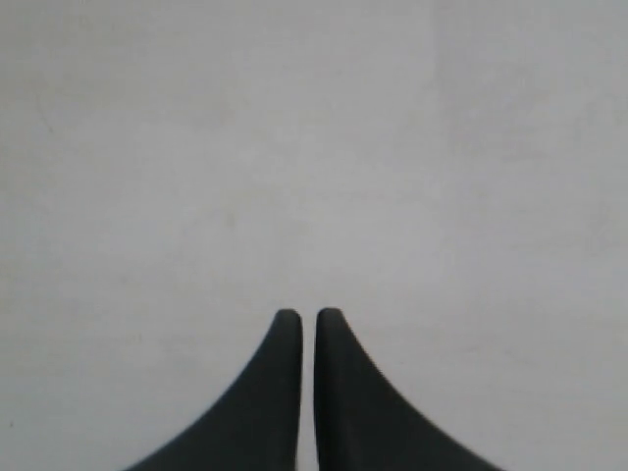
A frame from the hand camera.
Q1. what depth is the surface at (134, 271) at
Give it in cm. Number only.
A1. 29.2

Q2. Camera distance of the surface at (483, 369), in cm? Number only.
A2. 30.5

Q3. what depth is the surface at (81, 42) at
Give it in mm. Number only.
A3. 291

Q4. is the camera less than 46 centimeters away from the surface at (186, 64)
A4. yep

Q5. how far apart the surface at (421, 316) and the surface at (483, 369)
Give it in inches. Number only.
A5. 2.0

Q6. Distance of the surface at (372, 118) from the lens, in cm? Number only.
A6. 30.4

